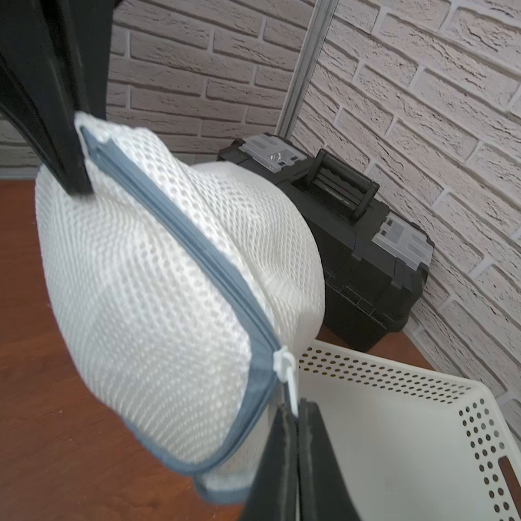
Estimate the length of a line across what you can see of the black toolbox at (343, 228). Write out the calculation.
True size ≈ 39.5 cm
Edges: (288, 142), (404, 324)
Apparent size = √((404 - 288)² + (324 - 142)²) = 216 px
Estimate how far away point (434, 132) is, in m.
0.567
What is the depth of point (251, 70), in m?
0.722
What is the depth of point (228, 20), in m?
0.623
